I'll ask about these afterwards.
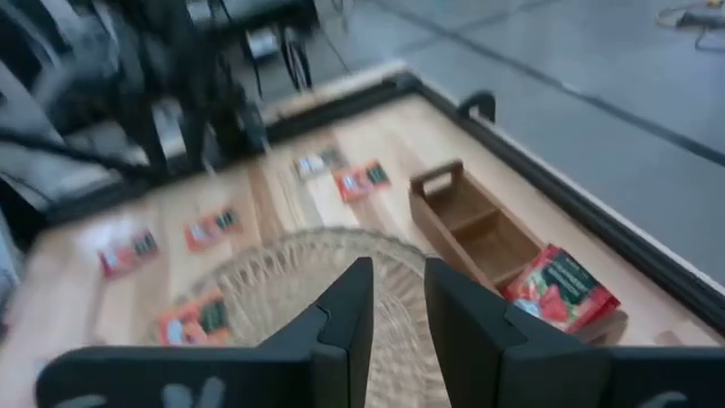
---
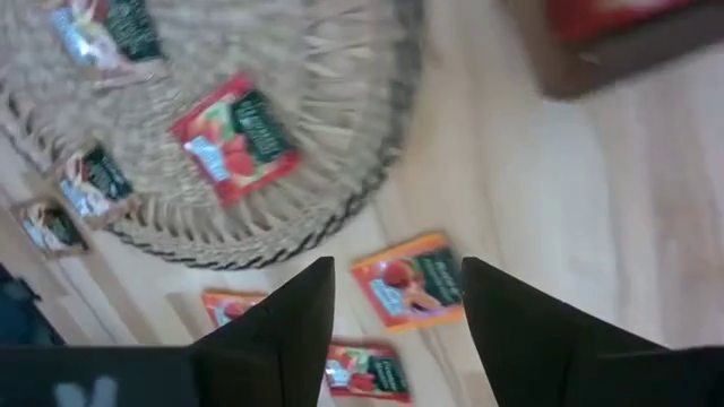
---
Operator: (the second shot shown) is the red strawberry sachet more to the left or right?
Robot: left
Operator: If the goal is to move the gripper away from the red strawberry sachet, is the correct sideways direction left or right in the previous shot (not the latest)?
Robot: left
